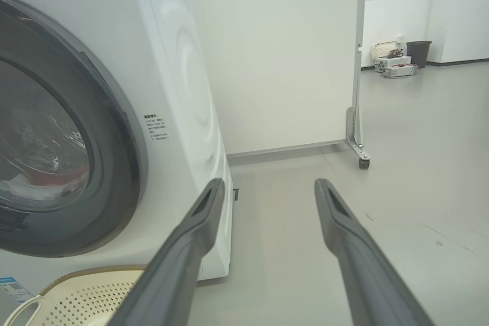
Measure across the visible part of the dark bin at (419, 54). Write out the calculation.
Actual size: about 25.3 cm
Edges: (419, 41), (419, 66)
Size in the image = 66 - 41 = 25 px
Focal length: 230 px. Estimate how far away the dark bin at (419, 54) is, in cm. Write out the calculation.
Distance from the camera = focal length * actual size / size in the image = 230 * 25.3 / 25 = 232.8 cm
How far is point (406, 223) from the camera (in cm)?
66.0
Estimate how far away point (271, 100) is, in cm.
91.5
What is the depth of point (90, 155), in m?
0.371
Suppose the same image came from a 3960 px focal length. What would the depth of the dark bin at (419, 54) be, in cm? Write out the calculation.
Distance from the camera = focal length * actual size / size in the image = 3960 * 25.3 / 25 = 4007.5 cm
